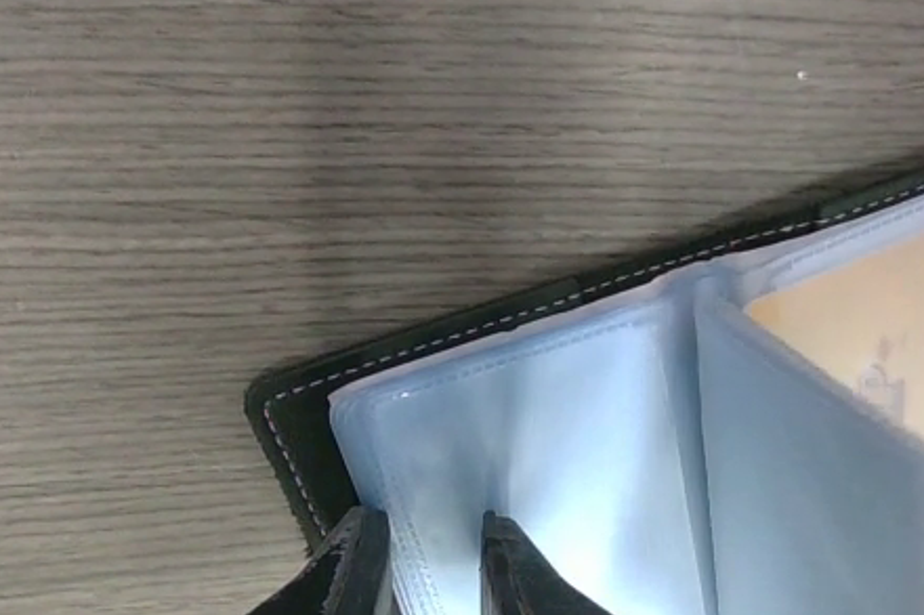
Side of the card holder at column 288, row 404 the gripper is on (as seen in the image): right
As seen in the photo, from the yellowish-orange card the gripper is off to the left.
